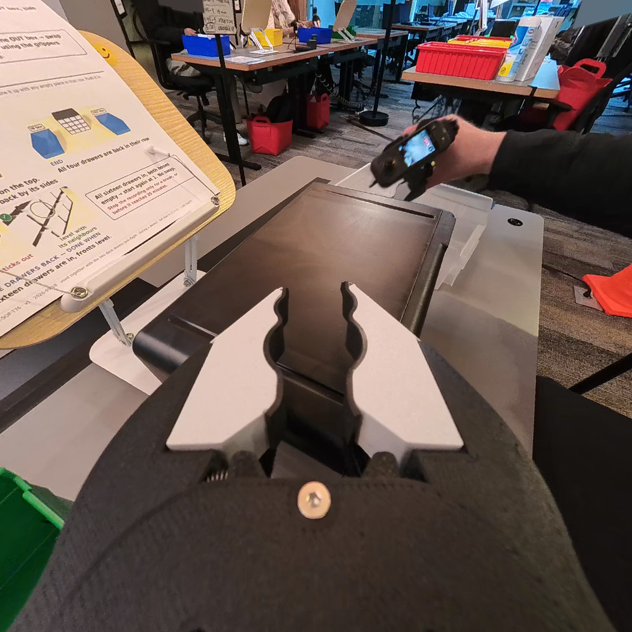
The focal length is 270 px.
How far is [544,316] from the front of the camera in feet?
4.505

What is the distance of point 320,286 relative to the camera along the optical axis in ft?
0.643

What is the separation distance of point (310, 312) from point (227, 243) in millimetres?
477

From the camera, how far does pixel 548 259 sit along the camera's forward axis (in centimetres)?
168.1

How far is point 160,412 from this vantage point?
0.069 metres

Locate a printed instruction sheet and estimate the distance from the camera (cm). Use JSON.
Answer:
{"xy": [68, 154], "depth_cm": 26.8}

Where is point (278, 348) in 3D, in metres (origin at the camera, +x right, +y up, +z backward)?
(-0.015, -0.013, -0.106)

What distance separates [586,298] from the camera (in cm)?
146.5

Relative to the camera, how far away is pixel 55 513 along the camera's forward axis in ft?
0.625

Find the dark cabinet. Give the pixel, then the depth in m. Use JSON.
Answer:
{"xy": [342, 239], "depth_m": 0.235}

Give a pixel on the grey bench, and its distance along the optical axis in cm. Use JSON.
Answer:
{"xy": [479, 342], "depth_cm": 42.8}

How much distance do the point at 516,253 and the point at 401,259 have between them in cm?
52.5

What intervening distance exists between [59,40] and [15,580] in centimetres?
53.7

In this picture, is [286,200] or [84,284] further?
[286,200]

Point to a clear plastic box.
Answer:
(458, 219)

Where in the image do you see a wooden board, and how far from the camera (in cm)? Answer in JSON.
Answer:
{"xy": [175, 115], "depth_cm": 35.9}

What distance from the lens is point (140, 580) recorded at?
0.040m

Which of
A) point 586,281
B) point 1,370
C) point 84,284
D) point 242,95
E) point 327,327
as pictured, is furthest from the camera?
point 242,95

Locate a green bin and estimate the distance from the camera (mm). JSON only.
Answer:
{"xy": [20, 533], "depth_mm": 238}

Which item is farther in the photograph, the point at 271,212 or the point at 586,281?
the point at 586,281

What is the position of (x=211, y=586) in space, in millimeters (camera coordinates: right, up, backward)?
(-16, -40, -40)

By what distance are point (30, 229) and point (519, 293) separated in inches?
27.33

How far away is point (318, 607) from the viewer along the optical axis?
0.124 feet
